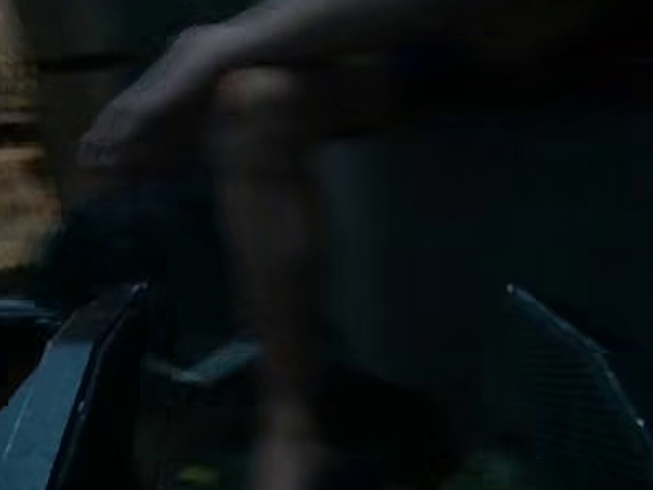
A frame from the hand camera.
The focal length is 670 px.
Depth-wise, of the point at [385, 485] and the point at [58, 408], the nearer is the point at [58, 408].
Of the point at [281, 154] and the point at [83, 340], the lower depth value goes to the point at [83, 340].
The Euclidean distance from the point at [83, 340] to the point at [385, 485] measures seventy-nine centimetres.
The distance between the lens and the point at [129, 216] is eighty-three centimetres.
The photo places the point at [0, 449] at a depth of seven centimetres.
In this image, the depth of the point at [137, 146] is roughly sixty-seven centimetres.
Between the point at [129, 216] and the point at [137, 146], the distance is seventeen centimetres.
